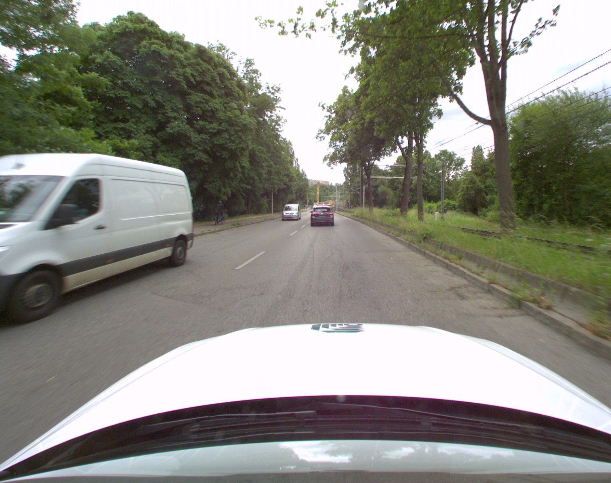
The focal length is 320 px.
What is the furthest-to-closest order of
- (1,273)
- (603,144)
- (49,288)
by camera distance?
(603,144), (49,288), (1,273)

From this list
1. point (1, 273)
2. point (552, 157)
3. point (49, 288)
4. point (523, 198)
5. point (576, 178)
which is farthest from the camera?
point (523, 198)

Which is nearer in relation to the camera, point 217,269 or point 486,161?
point 217,269

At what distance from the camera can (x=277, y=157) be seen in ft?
145

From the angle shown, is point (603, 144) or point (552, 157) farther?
point (552, 157)

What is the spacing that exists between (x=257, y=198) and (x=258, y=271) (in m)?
42.1

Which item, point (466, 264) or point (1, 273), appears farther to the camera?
point (466, 264)

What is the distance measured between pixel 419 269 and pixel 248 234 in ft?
39.2

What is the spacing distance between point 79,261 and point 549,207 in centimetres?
2878

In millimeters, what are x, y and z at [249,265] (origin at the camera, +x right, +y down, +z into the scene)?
(-1406, 573, 8414)

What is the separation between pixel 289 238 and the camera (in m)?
15.2

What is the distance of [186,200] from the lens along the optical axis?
9049 millimetres

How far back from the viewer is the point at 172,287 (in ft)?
20.9

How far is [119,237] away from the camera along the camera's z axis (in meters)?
6.42

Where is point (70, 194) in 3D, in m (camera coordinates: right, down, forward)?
(-4.84, -0.99, 6.94)

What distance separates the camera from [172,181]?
840cm

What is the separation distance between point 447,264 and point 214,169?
20844mm

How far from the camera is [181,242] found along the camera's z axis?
878 cm

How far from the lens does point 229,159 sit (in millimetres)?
25675

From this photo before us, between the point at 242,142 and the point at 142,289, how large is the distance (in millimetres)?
19276

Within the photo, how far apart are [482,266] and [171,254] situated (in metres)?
7.37

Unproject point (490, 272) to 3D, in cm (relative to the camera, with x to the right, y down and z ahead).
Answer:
(339, 55, 558)

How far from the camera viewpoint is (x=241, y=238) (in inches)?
621
